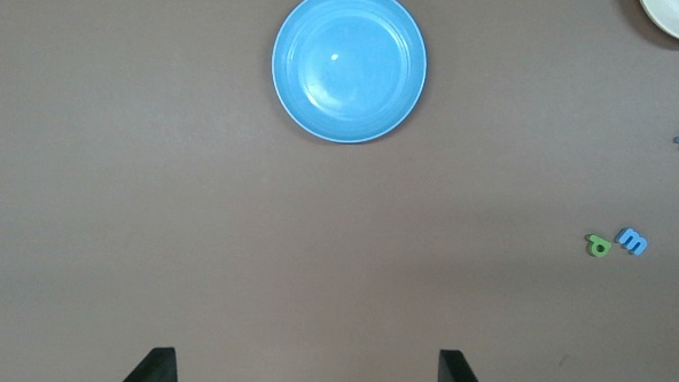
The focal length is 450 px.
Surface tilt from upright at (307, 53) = 81 degrees
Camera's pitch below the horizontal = 86 degrees
